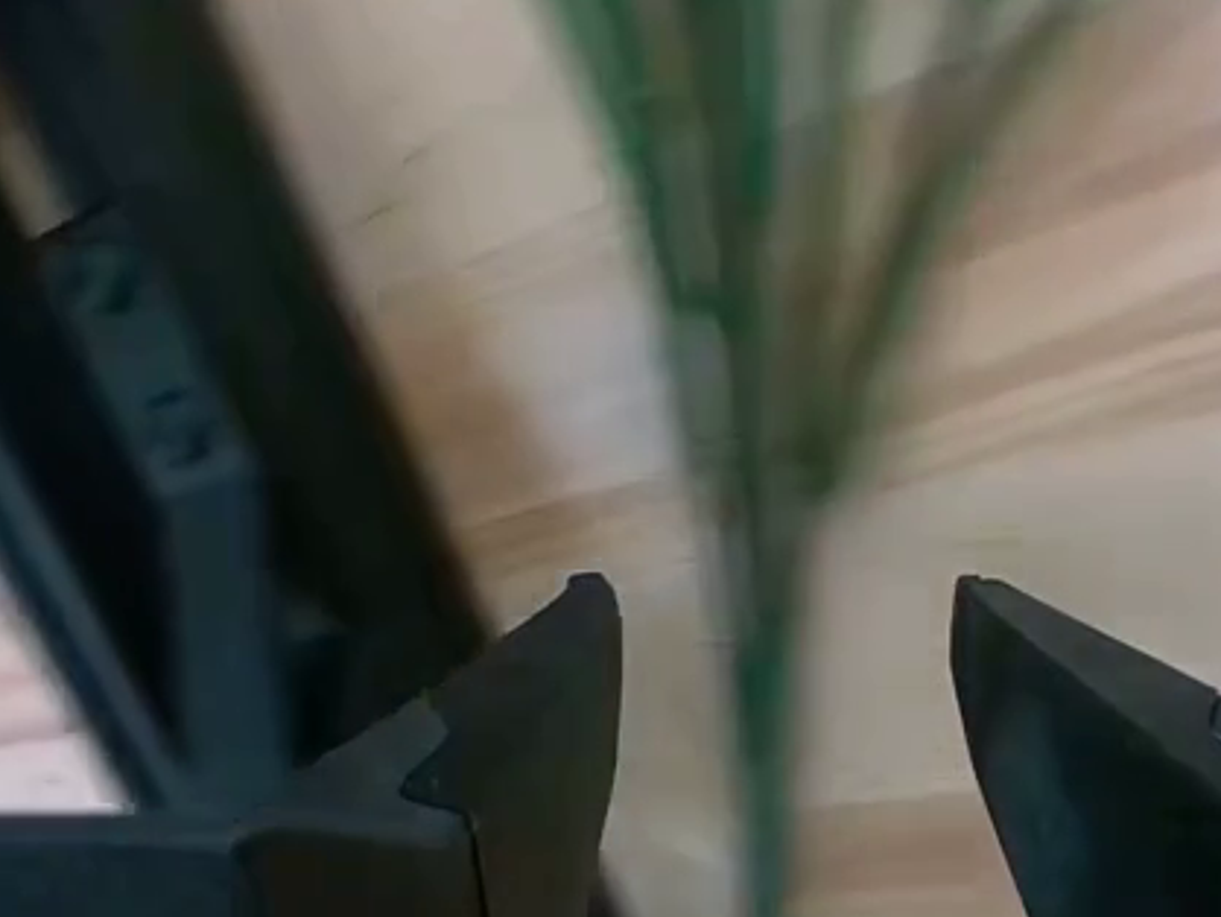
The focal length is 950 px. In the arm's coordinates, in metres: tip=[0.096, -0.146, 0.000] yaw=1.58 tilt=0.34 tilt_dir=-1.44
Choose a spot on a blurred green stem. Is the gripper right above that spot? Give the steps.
Blurred green stem: pixel (755, 442)
Going straight down, the gripper lands at: (816, 562)
Gap right in the picture ~ -0.008 m
Gap up in the picture ~ 0.015 m
Picture right, in the arm's axes = (cos(yaw), sin(yaw)) = (cos(1.58), sin(1.58)) = (-0.009, 1.000)
Picture up, in the arm's axes = (-sin(yaw), cos(yaw)) = (-1.000, -0.009)
Move = gap right * picture right + gap up * picture up = -0.008 * (-0.009, 1.000) + 0.015 * (-1.000, -0.009) = (-0.015, -0.008) m
New position = tip + move = (0.096, -0.146) + (-0.015, -0.008) = (0.081, -0.154) m
Distance to move = sqrt((-0.015)**2 + (-0.008)**2) = 0.017 m
Lined up (within 0.02 m)? 0.017 < 0.02, so yes
